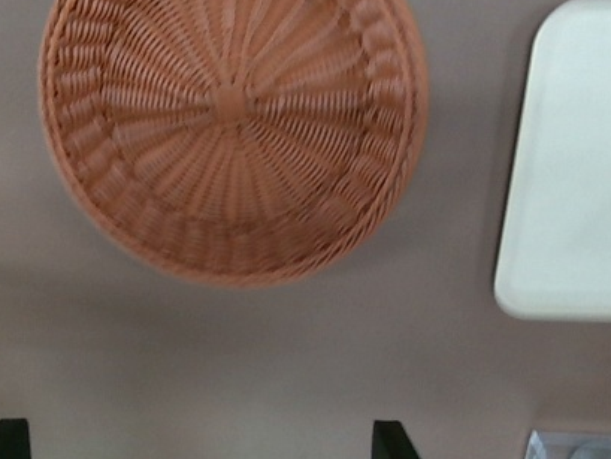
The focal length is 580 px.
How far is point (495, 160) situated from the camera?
0.500 m

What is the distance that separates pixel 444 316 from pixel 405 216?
4.32 inches

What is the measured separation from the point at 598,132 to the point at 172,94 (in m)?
0.345

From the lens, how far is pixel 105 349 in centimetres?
58.3

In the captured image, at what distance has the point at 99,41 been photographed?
17.45 inches

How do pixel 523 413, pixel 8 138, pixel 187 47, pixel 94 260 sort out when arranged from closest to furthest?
1. pixel 187 47
2. pixel 8 138
3. pixel 94 260
4. pixel 523 413

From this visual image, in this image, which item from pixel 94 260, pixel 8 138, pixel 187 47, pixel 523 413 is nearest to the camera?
pixel 187 47

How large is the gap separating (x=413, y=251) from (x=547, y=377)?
19.2 cm

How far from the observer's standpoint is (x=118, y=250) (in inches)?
21.22

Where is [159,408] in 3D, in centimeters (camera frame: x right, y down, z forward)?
(-15.9, 19.5, 61.1)

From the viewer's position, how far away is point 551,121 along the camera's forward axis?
1.594ft

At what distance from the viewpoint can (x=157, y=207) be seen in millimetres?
500

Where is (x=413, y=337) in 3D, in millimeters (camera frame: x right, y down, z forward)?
(102, 104, 569)

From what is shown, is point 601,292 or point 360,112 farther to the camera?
point 601,292

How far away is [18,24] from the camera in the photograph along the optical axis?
46.1 centimetres

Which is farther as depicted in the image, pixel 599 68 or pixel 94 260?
pixel 94 260

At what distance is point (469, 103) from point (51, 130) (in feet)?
1.094

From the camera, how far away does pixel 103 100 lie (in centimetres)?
46.8

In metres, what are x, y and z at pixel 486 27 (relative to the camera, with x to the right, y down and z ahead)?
(0.137, -0.154, 0.461)

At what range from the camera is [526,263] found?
535 mm

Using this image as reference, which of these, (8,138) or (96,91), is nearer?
(96,91)

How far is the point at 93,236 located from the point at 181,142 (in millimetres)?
134

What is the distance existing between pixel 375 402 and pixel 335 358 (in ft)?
0.225
